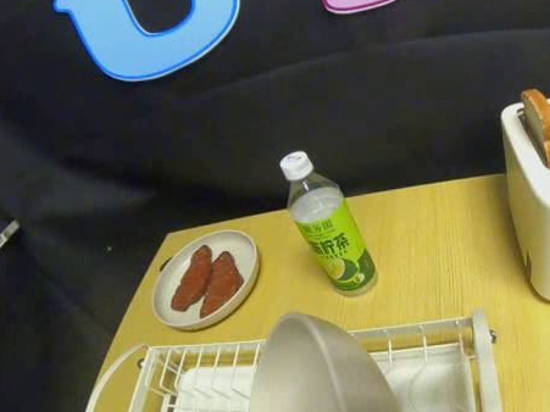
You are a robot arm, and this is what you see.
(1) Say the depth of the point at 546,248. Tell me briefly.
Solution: 11.6 in from the camera.
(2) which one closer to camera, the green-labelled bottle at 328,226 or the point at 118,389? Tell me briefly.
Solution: The green-labelled bottle at 328,226, I think.
